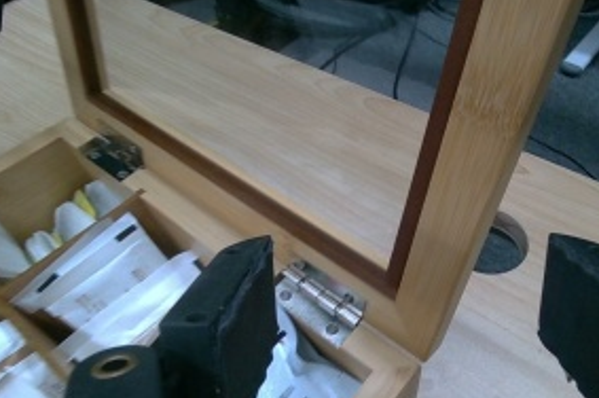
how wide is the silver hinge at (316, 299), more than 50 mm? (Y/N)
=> N
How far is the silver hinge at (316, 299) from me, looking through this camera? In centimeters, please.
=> 17.7 cm
